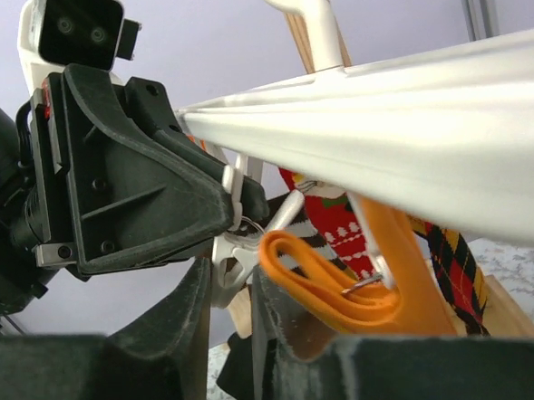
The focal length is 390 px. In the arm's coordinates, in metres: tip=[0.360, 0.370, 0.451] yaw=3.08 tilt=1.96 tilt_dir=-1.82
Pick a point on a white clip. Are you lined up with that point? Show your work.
White clip: at (233, 261)
Going straight down, the gripper lands at: (232, 267)
Offset right in the picture ≈ 0.000 m
Offset up in the picture ≈ 0.006 m
Picture right, in the arm's axes = (cos(yaw), sin(yaw)) = (cos(3.08), sin(3.08)) = (-0.998, 0.062)
Picture up, in the arm's axes = (-sin(yaw), cos(yaw)) = (-0.062, -0.998)
Move = offset right × picture right + offset up × picture up = 0.000 × (-0.998, 0.062) + 0.006 × (-0.062, -0.998) = (0.000, -0.006) m
New position = tip + move = (0.360, 0.370) + (0.000, -0.006) = (0.360, 0.364) m
Length of the move = √(0.000² + (-0.006)²) = 0.006 m
Lined up (within 0.02 m)? 0.006 < 0.02, so yes
